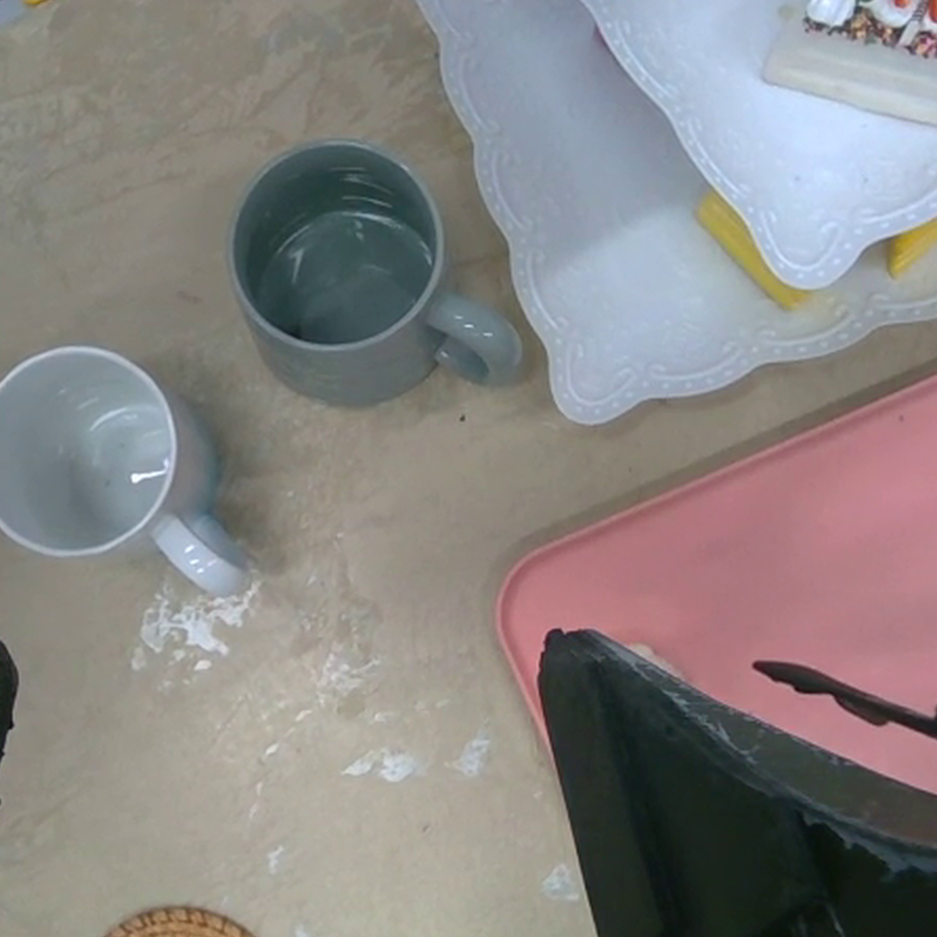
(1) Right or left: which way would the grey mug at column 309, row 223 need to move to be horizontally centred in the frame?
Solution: right
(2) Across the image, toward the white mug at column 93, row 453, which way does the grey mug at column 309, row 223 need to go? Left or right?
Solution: left
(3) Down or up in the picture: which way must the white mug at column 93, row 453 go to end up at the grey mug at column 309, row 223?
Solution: up
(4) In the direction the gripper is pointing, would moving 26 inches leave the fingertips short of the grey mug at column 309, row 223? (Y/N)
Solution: N
